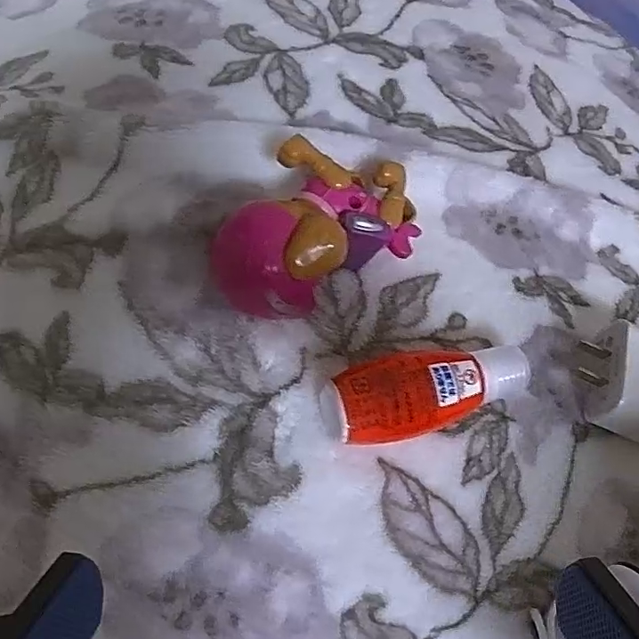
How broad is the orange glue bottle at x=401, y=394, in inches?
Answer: 1.1 inches
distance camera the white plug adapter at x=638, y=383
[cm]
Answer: 18.3 centimeters
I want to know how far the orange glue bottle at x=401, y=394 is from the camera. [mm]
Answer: 169 millimeters
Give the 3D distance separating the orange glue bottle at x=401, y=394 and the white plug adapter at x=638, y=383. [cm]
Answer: 9.6 centimeters
